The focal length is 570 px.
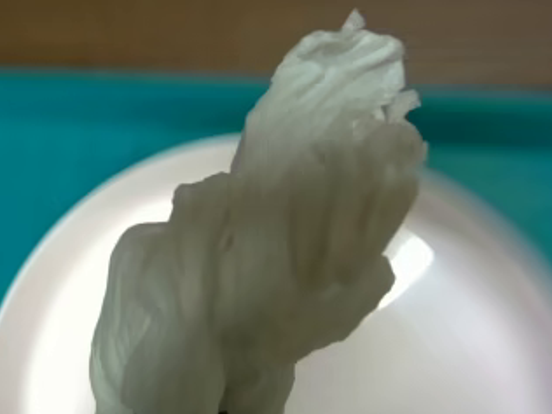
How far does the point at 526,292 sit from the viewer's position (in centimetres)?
17.3

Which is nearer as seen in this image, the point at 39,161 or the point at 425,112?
the point at 425,112

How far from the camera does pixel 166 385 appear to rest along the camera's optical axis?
8.2 cm

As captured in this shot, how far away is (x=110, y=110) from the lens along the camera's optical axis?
0.201 meters

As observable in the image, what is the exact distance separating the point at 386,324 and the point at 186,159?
7.9 cm

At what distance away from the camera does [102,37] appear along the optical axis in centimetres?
21.4

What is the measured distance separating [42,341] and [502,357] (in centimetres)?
14.5

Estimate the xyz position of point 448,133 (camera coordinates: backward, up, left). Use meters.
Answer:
(-0.191, 0.023, -0.053)

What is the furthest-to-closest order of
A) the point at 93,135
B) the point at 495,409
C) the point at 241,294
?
the point at 93,135
the point at 495,409
the point at 241,294

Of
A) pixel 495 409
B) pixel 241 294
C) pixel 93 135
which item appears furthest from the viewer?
pixel 93 135

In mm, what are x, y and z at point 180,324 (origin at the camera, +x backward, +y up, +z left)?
(-89, -19, 15)

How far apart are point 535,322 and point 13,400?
6.60 inches

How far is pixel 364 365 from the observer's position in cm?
17.6

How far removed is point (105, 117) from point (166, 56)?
1.29 inches

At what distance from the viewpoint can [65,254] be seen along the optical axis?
0.595 ft

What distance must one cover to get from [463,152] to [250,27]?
8.5 centimetres

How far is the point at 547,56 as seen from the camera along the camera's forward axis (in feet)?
0.660

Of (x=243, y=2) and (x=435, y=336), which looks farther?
(x=243, y=2)

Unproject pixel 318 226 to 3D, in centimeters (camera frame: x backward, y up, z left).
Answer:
(-10.2, -0.3, -0.7)

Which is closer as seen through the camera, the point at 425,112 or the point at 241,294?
the point at 241,294

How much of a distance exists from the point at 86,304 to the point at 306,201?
0.382ft

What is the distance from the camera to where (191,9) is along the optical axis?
0.213 metres

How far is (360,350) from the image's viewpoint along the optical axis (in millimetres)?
177
